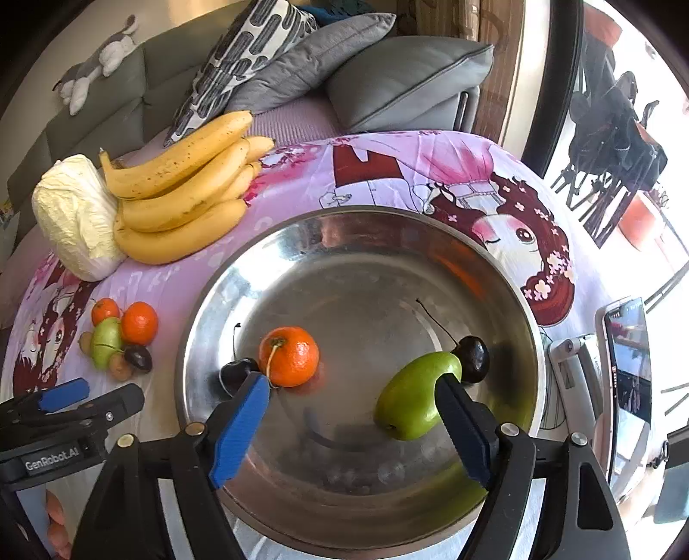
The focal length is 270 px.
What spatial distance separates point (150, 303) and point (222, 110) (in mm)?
491

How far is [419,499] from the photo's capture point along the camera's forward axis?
121 mm

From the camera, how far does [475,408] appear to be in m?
0.077

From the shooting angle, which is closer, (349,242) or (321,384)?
(321,384)

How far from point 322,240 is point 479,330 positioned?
140 millimetres

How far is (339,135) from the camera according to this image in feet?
1.231

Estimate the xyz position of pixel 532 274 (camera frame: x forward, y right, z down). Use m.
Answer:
(0.192, 0.161, -0.026)

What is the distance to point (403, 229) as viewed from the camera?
0.201 meters

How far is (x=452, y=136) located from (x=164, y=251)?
44.0cm

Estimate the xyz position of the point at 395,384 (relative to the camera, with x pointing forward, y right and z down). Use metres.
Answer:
(0.139, 0.025, 0.044)

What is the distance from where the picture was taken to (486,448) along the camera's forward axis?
6.1 centimetres

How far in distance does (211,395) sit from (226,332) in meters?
0.048

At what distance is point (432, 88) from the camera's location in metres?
0.309

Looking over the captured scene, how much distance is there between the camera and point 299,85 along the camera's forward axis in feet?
1.288

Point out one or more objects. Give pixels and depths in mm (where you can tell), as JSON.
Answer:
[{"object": "steel plate", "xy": [345, 216], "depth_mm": 202}, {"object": "tangerine", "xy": [290, 356], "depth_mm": 146}, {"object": "green fruit", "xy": [409, 396], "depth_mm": 130}, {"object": "stand", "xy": [574, 381]}]

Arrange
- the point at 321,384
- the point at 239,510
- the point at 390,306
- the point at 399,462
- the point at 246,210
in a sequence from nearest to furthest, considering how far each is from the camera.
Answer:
1. the point at 239,510
2. the point at 399,462
3. the point at 321,384
4. the point at 390,306
5. the point at 246,210

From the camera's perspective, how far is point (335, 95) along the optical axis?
0.392m

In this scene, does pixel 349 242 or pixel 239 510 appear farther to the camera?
pixel 349 242
